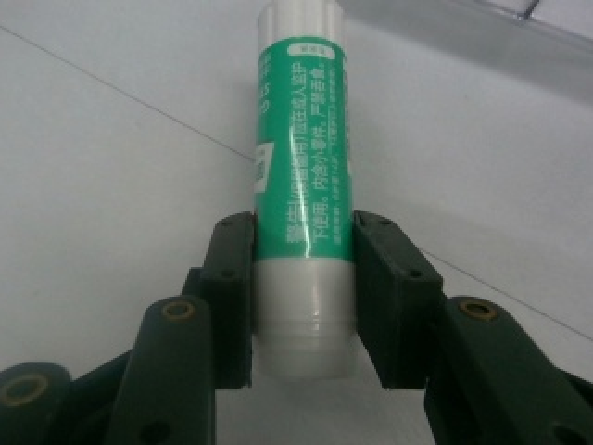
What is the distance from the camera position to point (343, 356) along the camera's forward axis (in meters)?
0.080

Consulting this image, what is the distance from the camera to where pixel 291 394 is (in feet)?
0.381

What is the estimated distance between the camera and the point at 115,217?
13.2 centimetres

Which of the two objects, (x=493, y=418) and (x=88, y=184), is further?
(x=88, y=184)

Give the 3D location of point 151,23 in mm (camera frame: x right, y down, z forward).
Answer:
(-56, -77, 150)

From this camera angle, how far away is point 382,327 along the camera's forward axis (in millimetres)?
74

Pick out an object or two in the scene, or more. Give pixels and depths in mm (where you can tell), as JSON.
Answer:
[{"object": "clear box", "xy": [592, 19]}, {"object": "green label", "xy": [301, 167], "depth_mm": 80}]

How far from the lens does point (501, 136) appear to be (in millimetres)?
131

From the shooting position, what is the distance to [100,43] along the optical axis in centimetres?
14.9

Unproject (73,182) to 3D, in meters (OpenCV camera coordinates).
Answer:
(-0.079, -0.014, 0.135)

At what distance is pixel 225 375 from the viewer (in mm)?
72

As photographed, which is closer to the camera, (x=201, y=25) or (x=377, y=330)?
(x=377, y=330)

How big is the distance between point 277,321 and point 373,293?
0.019 meters

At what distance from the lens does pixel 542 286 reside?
12.0 centimetres

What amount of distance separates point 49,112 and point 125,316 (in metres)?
0.083

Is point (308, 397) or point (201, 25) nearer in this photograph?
point (308, 397)

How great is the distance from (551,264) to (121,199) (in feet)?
0.444
